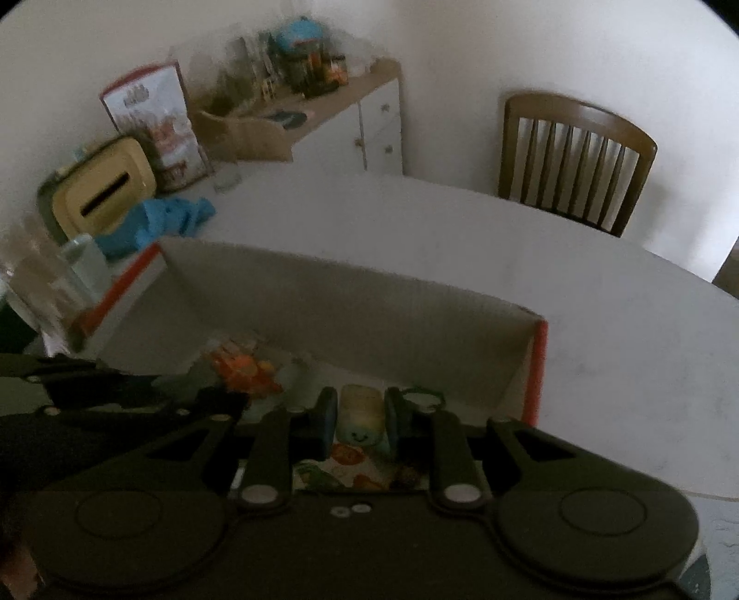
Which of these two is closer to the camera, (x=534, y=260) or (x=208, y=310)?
(x=208, y=310)

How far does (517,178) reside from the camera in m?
0.892

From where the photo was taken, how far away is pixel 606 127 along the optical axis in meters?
0.635

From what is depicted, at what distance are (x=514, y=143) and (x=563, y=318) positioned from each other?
0.725m

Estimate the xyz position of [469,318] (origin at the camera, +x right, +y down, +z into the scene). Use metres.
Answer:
(0.057, 0.002, 0.176)

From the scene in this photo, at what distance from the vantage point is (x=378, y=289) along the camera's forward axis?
0.190m

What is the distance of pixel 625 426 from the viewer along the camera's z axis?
21.0cm

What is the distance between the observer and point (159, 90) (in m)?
0.376

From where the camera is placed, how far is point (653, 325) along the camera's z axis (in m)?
0.261

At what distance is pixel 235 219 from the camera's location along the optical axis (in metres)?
0.428

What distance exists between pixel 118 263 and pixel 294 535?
1.632ft

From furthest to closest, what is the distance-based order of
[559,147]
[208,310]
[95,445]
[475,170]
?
[475,170] → [559,147] → [208,310] → [95,445]

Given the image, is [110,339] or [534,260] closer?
[110,339]

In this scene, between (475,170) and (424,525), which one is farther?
(475,170)

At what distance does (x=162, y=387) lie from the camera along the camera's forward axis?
168 mm

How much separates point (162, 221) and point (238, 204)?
114 mm

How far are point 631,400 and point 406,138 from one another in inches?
41.18

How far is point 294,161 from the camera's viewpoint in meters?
0.557

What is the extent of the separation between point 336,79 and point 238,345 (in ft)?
2.552

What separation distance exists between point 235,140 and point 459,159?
750mm

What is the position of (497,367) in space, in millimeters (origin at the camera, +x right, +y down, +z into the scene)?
(82, 32, 195)

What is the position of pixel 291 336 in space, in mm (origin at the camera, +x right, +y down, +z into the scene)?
(-55, 17, 264)

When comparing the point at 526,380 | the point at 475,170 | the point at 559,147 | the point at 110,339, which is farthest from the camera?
the point at 475,170
